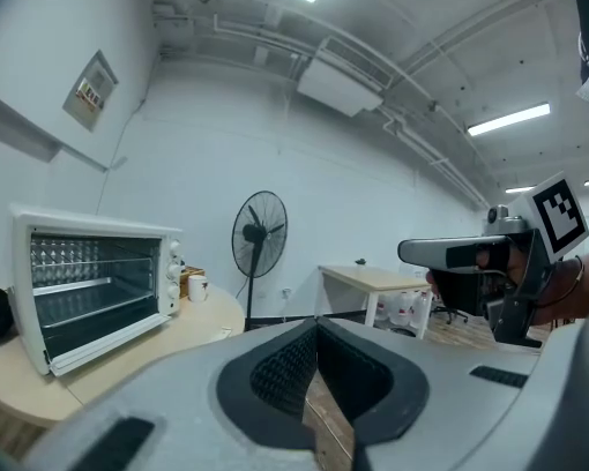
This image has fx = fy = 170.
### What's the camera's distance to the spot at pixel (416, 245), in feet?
0.5

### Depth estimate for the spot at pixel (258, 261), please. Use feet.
5.3

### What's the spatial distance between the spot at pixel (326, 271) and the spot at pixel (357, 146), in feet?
6.1

